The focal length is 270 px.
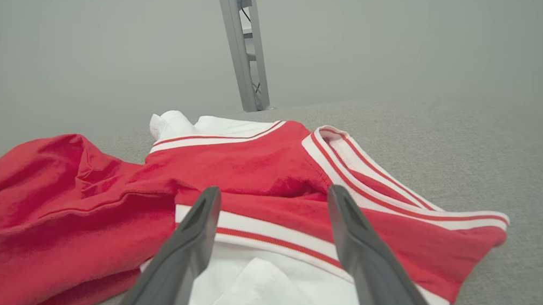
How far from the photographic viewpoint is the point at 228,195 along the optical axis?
0.591ft

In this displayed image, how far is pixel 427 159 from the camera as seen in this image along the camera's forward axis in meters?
0.239

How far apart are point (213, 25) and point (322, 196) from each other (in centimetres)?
52.0

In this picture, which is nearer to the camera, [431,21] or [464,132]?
[464,132]

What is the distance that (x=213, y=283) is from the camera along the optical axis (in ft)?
0.494

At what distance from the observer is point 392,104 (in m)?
0.351

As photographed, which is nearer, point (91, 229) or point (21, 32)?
point (91, 229)

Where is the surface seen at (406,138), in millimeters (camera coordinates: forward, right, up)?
(271, 136, 14)

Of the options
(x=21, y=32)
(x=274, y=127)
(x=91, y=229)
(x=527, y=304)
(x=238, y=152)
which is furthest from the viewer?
(x=21, y=32)

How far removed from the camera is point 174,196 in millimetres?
164

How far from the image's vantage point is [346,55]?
24.26 inches

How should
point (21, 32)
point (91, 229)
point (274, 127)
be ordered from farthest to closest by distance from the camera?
point (21, 32), point (274, 127), point (91, 229)

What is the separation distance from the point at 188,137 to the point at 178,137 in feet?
0.034

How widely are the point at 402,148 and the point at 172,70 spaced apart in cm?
54.4

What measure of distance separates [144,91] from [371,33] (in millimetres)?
546

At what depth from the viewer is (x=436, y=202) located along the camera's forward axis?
19.6 cm

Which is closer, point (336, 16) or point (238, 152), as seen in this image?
point (238, 152)

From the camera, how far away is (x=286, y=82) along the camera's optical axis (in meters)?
0.656

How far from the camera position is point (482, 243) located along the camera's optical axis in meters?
0.131

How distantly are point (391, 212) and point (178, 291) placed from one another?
0.138 metres

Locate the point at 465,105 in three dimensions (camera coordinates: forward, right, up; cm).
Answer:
(32.5, 23.7, 5.8)

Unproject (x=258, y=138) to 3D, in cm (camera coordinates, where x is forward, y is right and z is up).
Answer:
(28.3, -1.4, 1.5)

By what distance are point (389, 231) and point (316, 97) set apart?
1.859ft
